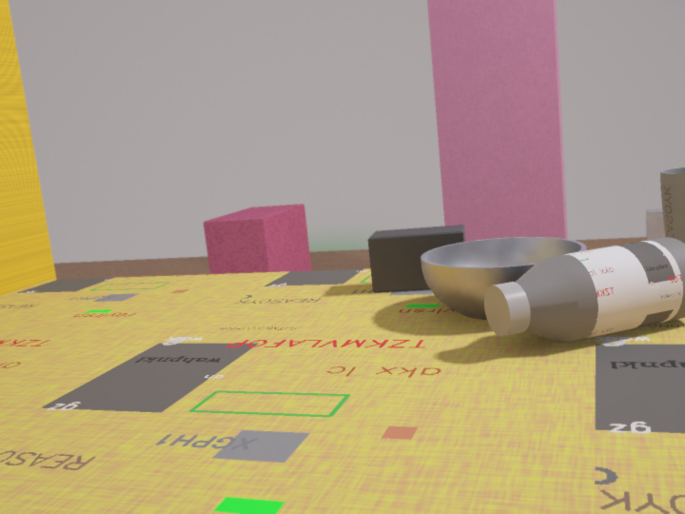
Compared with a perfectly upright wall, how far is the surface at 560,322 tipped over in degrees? 19 degrees
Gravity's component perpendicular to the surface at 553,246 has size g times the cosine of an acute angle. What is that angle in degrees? 87 degrees
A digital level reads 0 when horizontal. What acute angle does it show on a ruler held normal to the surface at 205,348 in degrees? 90 degrees
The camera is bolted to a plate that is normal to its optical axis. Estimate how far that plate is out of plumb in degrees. 10 degrees
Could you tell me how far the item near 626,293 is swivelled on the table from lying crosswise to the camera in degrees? 17 degrees
